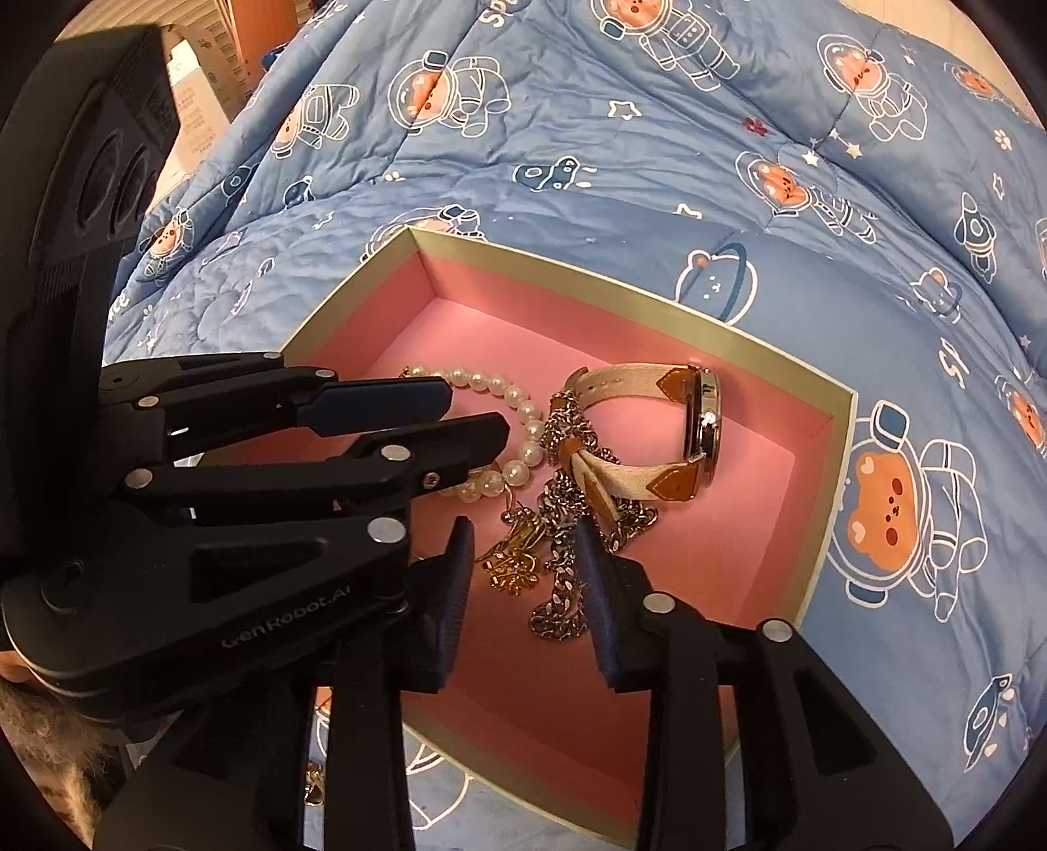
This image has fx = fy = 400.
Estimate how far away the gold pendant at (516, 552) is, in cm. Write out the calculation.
Real size ≈ 3.0 cm
Edges: (497, 589), (537, 516)
Size in pixels = √((537 - 497)² + (589 - 516)²) = 83 px
Distance = focal length × real size / size in pixels = 400 × 3.0 / 83 = 14.5 cm
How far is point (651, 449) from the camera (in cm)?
14.8
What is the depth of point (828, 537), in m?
0.079
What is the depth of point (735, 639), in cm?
6.8
